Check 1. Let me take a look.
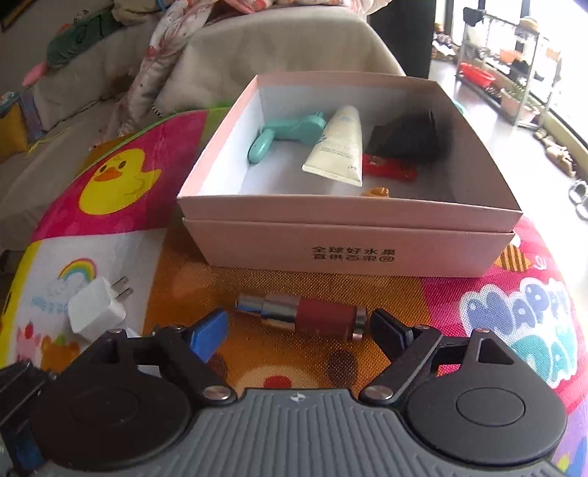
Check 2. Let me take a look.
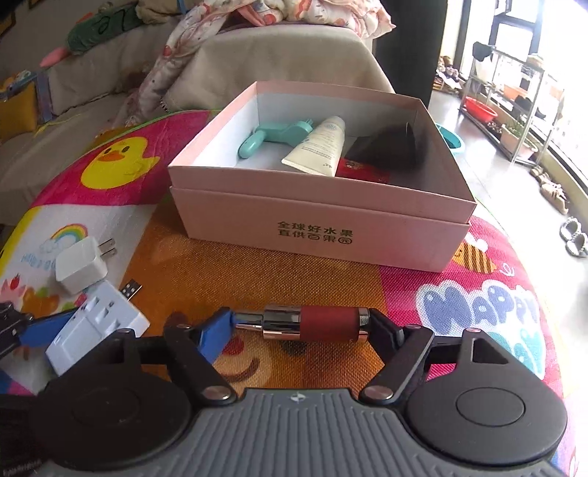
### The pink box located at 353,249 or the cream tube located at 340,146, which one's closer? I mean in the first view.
the pink box

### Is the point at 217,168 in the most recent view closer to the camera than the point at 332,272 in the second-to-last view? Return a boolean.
true

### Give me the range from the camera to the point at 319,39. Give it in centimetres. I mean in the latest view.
30.4 centimeters

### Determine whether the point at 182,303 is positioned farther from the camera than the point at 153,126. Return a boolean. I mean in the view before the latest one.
false

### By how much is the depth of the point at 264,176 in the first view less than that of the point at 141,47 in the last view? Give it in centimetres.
47.2 centimeters

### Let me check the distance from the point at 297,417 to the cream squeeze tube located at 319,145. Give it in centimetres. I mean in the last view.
23.5 centimeters

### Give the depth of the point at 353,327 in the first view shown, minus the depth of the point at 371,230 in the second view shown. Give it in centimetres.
-3.6 centimeters

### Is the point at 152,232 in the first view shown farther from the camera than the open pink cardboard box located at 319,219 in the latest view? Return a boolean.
true

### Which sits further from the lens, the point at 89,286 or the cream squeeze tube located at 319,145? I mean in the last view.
the cream squeeze tube located at 319,145

